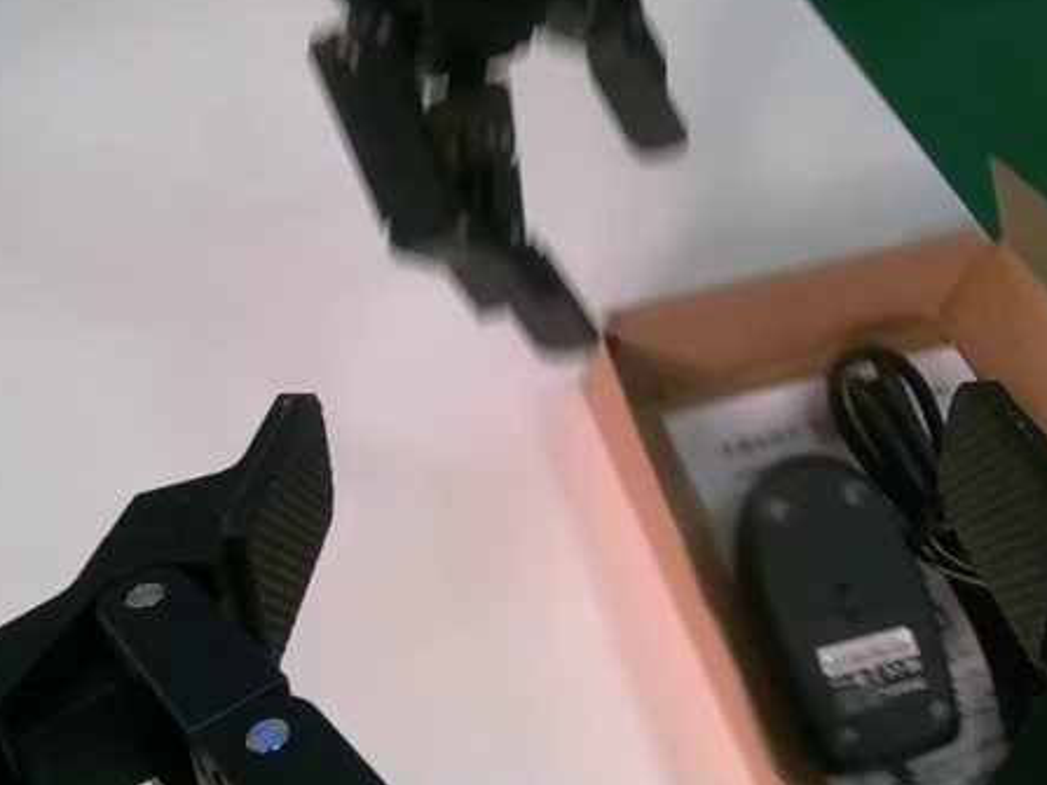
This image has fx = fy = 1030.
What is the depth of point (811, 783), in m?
0.350
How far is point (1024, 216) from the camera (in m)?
0.452
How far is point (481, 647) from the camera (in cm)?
35.7
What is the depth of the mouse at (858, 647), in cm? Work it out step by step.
Actual span: about 11.5 cm
Edges: (783, 460), (903, 758)
Apparent span = sqrt((903 - 783)^2 + (758 - 460)^2) = 321 px
Depth = focal length * actual span / apparent span = 1030 * 11.5 / 321 = 36.9 cm
